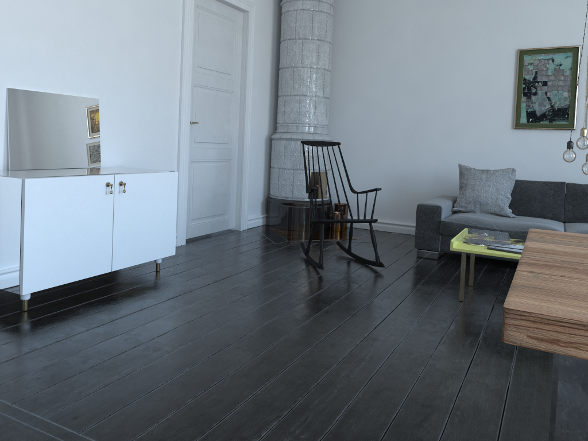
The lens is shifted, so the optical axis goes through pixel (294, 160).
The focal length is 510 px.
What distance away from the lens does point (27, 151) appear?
319cm

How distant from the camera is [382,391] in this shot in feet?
6.65

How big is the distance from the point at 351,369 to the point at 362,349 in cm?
24

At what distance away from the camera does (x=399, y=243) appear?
5162 mm

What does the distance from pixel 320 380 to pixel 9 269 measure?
1766 millimetres

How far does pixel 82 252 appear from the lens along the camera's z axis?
2.98m

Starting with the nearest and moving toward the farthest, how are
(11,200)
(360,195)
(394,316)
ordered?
(11,200) < (394,316) < (360,195)

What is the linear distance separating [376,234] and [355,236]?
1.12ft

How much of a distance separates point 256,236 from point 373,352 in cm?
291

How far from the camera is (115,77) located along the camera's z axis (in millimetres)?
3843

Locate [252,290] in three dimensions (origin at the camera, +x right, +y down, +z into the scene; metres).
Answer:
(-0.27, 0.86, 3.33)

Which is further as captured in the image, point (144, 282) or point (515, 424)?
point (144, 282)

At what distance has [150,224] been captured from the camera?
3466 mm

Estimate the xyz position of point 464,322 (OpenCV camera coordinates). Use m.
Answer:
(0.97, 0.92, 2.86)

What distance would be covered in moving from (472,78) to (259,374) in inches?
167

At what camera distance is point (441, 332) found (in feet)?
8.87

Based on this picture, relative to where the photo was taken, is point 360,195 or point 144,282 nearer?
point 144,282

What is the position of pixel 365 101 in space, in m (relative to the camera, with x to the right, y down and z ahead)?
(0.84, -0.69, 5.93)

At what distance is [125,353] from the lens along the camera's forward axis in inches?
89.6

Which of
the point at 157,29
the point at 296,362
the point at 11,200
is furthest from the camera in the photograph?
the point at 157,29

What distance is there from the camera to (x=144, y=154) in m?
4.17

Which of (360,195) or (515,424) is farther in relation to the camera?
(360,195)

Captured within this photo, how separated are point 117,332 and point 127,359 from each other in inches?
13.0
